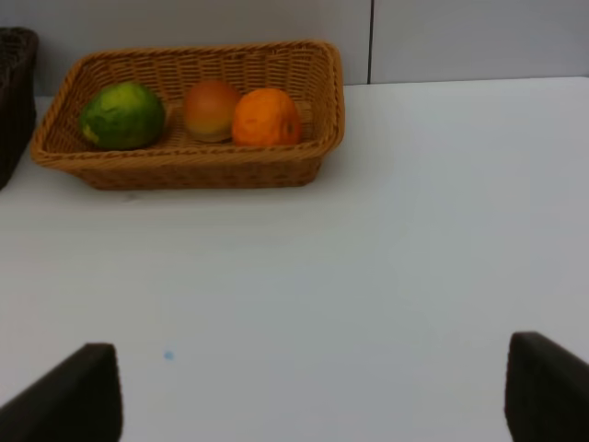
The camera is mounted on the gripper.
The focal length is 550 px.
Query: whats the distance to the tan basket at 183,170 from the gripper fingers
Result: Approx. 0.445m.
